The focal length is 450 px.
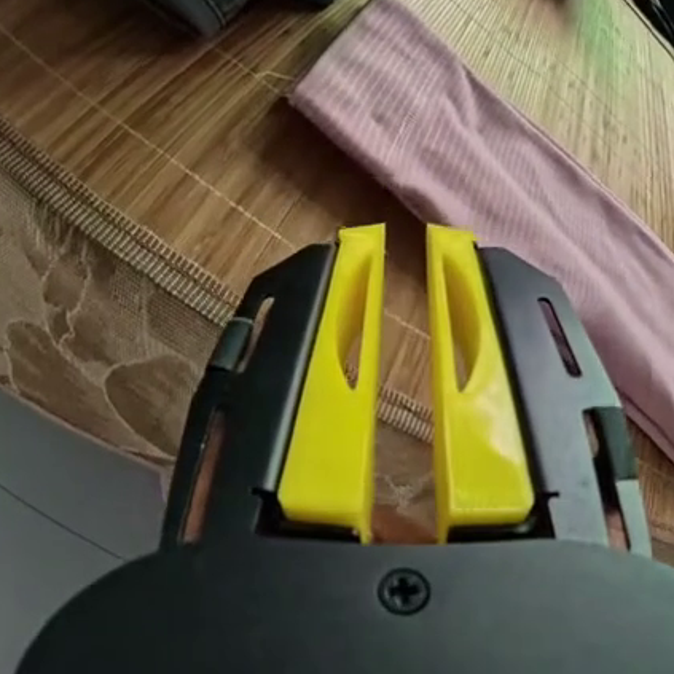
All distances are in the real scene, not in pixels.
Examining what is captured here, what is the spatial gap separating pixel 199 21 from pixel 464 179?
7.12 inches

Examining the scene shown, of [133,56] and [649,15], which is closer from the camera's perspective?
[133,56]

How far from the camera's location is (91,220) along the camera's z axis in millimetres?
181

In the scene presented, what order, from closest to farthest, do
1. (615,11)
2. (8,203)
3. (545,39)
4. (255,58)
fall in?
(8,203), (255,58), (545,39), (615,11)

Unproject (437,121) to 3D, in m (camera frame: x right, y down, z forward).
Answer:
(0.062, -0.135, 0.258)

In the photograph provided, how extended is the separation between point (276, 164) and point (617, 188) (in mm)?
354

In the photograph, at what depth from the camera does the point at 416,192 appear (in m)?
0.232

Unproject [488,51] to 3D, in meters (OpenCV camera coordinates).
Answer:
(0.134, -0.255, 0.335)

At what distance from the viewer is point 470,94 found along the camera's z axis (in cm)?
28.5

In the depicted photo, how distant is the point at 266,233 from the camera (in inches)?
8.49

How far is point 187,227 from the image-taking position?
0.655 feet

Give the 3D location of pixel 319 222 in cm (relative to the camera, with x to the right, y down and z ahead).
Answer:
(-1.0, -5.9, 22.9)

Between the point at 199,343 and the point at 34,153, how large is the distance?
0.391 feet

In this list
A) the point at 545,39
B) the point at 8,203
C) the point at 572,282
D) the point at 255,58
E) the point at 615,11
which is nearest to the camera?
the point at 8,203

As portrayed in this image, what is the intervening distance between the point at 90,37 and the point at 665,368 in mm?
454

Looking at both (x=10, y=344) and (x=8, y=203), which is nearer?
(x=8, y=203)

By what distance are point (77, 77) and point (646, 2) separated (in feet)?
3.276

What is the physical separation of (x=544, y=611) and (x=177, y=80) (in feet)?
0.846

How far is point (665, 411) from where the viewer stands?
29.4 cm

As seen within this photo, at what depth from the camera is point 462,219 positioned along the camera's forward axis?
9.68 inches

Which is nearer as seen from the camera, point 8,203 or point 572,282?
point 8,203

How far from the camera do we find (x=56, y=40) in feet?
0.594

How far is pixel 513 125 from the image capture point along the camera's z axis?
0.302 m
